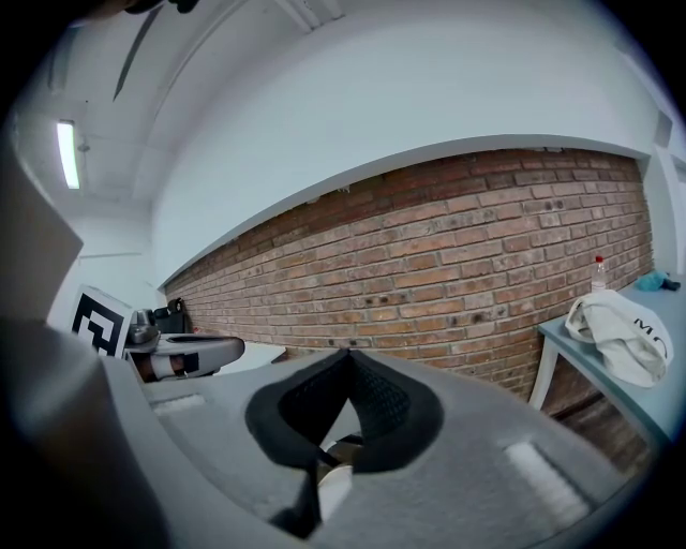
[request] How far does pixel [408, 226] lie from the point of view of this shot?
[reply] Approx. 553 mm.
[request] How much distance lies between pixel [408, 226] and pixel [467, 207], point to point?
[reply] Approx. 226 mm.
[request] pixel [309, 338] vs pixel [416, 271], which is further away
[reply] Pixel [309, 338].
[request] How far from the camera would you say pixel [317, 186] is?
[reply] Approx. 533 mm.
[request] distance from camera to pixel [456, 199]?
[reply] Approx. 481 mm.
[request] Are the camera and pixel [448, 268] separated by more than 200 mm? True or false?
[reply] True.
